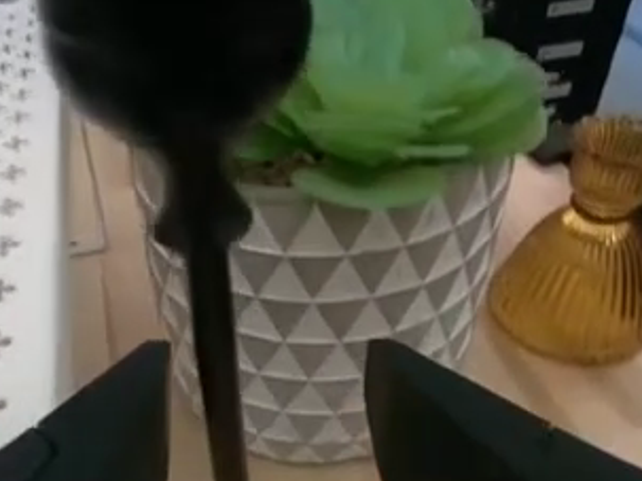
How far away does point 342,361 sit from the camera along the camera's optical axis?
237 millimetres

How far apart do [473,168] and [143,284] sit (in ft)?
0.713

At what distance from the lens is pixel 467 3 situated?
0.728 feet

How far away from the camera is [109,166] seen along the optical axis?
47.0cm

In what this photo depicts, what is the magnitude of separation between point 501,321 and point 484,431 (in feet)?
0.907

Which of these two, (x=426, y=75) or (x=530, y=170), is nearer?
(x=426, y=75)

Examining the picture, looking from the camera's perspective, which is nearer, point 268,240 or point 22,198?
point 22,198

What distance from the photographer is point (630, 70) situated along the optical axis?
2606mm

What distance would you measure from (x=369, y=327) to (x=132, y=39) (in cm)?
18.4

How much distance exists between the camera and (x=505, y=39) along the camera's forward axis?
28.57 inches

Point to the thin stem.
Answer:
(217,399)

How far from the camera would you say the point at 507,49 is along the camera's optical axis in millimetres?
207

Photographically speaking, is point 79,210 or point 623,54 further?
point 623,54

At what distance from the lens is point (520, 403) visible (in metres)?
0.310

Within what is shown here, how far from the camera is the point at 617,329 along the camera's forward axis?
0.325 meters

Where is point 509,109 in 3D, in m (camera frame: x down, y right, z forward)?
(-0.035, 0.049, 0.196)

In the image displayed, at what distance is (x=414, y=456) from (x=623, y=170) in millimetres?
238

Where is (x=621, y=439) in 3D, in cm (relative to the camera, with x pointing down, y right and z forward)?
(8.1, 12.0, 29.6)
